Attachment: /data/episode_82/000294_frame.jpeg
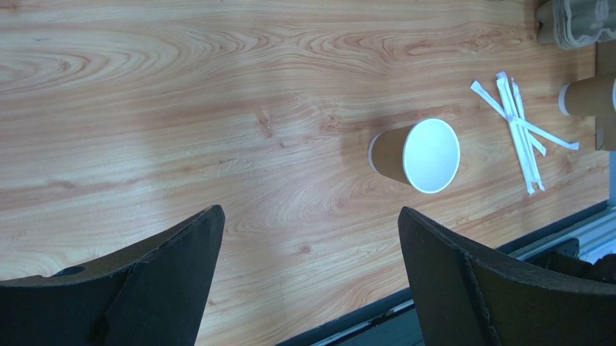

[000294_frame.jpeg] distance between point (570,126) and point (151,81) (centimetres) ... 76
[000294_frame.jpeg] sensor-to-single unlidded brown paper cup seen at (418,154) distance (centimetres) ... 37
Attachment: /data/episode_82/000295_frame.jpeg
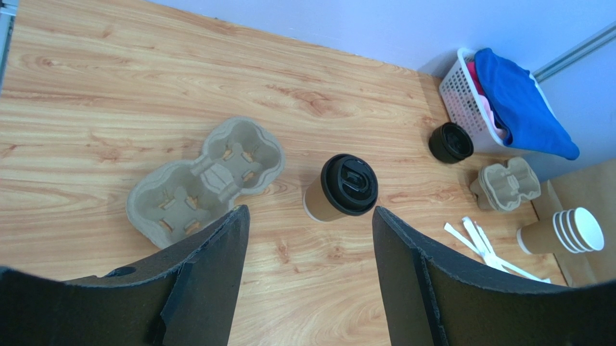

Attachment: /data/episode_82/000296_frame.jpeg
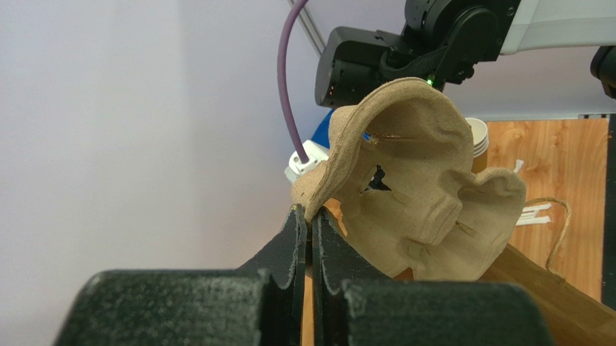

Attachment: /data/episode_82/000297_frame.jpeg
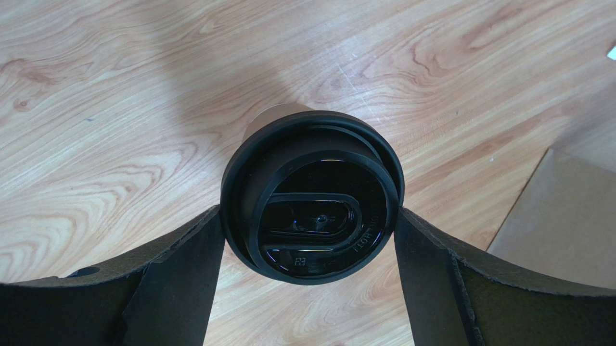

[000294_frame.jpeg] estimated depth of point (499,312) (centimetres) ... 7
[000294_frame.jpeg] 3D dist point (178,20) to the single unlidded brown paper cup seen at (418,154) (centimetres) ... 30
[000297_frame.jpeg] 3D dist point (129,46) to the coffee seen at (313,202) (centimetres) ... 15
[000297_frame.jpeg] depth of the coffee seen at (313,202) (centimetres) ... 13
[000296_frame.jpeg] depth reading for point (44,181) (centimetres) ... 50
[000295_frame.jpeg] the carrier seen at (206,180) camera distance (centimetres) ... 39
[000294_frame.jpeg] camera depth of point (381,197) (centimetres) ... 46
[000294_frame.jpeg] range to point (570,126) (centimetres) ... 63
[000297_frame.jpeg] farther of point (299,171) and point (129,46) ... point (129,46)
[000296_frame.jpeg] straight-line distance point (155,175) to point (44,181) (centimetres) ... 18
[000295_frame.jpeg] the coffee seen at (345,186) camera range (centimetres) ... 41
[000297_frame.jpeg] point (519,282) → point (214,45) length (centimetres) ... 19
